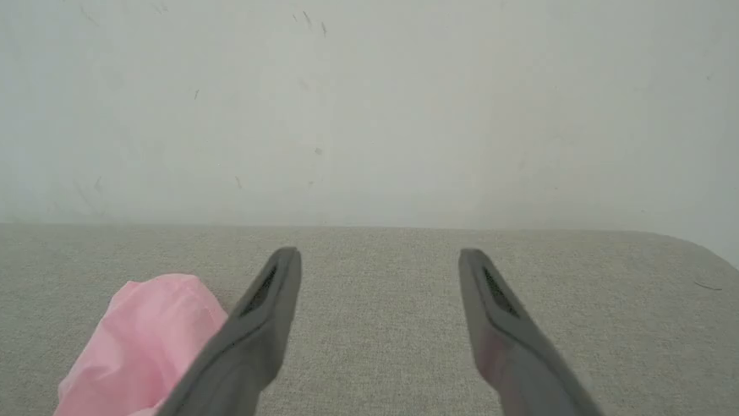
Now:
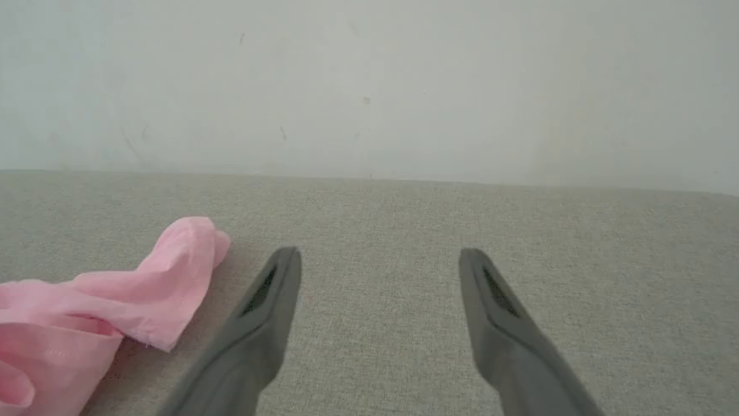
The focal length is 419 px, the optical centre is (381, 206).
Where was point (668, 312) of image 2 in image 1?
[588, 347]
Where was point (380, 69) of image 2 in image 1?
[330, 122]
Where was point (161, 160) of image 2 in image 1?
[114, 210]
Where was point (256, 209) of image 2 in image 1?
[206, 260]
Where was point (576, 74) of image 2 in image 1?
[510, 126]
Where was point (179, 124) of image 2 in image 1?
[134, 175]
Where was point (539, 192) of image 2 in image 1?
[478, 236]
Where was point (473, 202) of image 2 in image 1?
[416, 248]
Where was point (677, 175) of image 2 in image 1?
[609, 215]
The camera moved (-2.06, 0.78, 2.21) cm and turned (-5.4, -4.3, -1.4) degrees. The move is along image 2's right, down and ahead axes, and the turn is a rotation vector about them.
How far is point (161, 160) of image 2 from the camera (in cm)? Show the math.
Match in image 1: (114, 210)
Lens distortion: small
Without the rotation = (114, 210) rotated by (5.4, 4.3, 1.4) degrees = (156, 165)
Parallax in x = 156 - 161 = -5 px, too small to triangulate
Estimated depth ≈ 66.9 cm
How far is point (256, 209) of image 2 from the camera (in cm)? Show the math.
Match in image 1: (206, 260)
Lens distortion: small
Without the rotation = (206, 260) rotated by (5.4, 4.3, 1.4) degrees = (242, 216)
Parallax in x = 242 - 256 = -14 px
Pixels from centre = 242 - 381 = -139 px
Depth = (focal length * move right - pixels from centre * move ahead) / parallax = (419 * (-2.06) - (-139) * 2.21) / (-14) = (-863.14 - (-307.19)) / (-14) = -555.95 / (-14) = 39.7 cm
